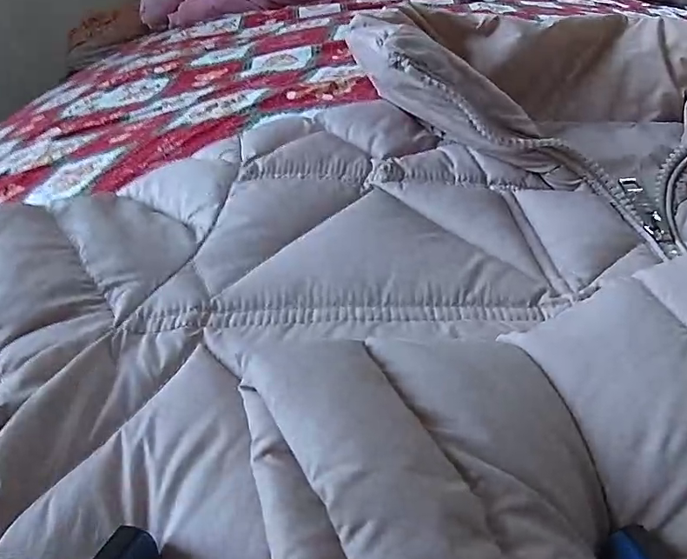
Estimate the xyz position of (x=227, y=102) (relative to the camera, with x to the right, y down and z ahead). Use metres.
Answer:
(-0.098, -0.153, 0.432)

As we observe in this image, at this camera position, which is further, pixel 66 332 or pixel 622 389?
pixel 66 332

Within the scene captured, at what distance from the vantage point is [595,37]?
271mm

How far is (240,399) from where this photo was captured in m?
0.128

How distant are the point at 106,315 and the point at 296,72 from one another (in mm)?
430

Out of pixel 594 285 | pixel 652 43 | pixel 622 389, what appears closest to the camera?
pixel 622 389

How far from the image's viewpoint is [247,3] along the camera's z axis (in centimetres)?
105.8

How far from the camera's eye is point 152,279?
0.559 feet

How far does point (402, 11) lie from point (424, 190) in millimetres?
117

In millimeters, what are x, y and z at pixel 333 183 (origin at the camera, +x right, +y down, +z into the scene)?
(-4, -39, 214)

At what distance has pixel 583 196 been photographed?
19.9cm

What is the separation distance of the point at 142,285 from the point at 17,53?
203.3cm

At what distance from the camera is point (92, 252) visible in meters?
0.179

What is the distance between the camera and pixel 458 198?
20.3 centimetres

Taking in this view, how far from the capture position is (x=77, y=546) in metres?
0.100

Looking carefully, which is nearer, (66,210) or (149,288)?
(149,288)

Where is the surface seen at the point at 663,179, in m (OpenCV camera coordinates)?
(0.136, -0.049, 0.199)

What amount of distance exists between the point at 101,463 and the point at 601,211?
191 millimetres

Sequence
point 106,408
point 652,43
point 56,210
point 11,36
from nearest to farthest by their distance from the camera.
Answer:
1. point 106,408
2. point 56,210
3. point 652,43
4. point 11,36

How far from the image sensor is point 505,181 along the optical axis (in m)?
0.217

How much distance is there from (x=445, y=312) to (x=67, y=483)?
110mm

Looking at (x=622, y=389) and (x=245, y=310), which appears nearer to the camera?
(x=622, y=389)

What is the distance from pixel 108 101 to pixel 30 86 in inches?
58.29
